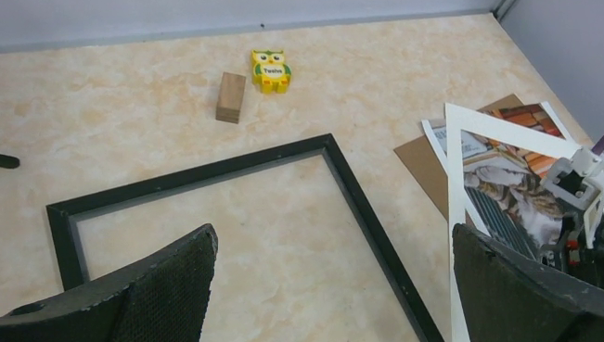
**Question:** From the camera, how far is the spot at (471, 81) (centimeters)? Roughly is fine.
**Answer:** 70 cm

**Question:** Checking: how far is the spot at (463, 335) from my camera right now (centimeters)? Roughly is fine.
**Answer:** 45 cm

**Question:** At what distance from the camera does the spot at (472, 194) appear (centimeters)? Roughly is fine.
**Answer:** 56 cm

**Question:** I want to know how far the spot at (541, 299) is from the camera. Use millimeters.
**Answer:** 80 mm

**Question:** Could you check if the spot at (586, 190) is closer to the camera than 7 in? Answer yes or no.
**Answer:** no

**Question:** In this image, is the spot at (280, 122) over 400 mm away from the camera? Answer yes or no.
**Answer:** yes

